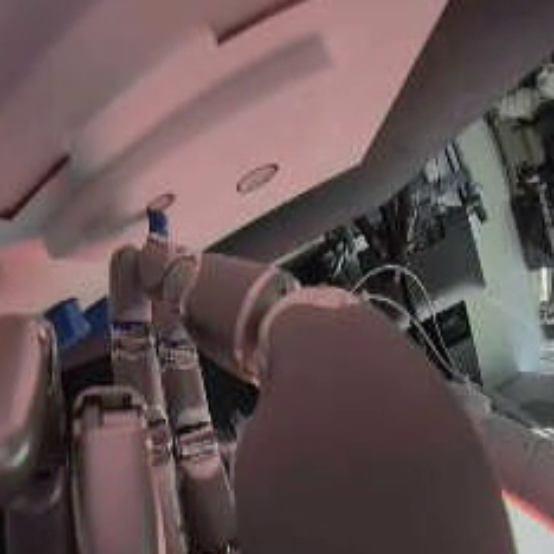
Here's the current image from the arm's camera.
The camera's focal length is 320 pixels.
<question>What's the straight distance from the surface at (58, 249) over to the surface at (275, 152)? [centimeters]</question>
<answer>9.8 cm</answer>
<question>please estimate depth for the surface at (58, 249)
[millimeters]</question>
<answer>103 mm</answer>
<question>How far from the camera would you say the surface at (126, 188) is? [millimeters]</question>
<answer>96 mm</answer>
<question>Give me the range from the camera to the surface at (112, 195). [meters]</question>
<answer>0.095 m</answer>
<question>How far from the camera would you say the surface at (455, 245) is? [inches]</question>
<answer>57.5 in</answer>
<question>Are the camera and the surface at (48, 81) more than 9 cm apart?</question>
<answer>no</answer>
